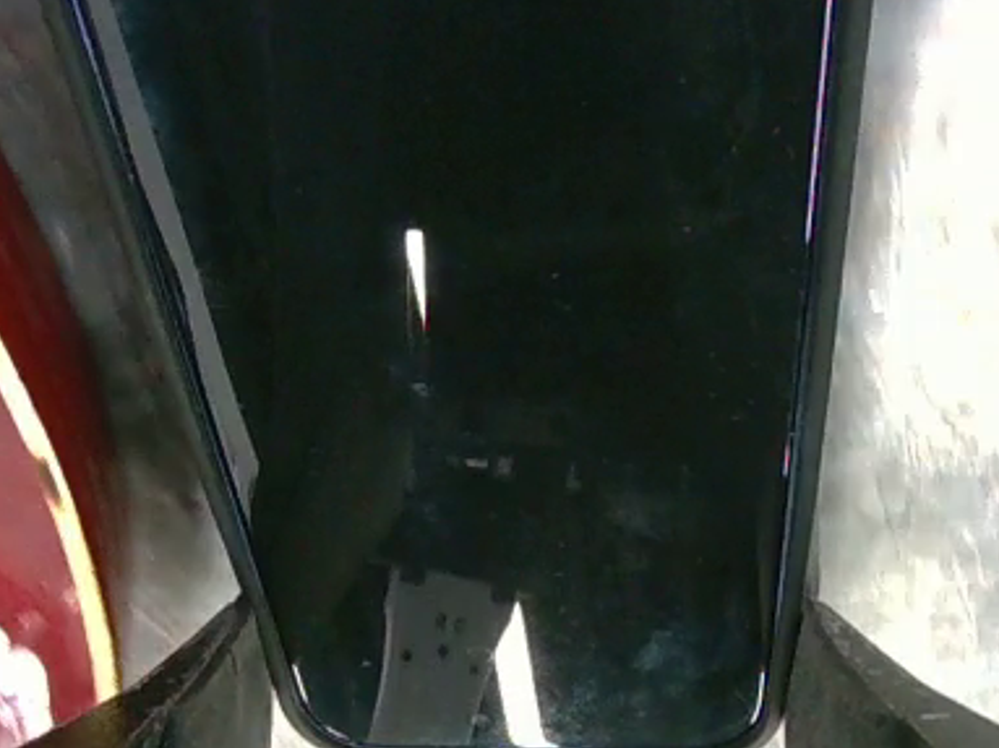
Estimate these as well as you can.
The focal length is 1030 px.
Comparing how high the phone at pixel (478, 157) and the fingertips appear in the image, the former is higher.
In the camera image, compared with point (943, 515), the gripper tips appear lower.
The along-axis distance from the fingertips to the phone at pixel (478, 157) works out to 1.2 cm.
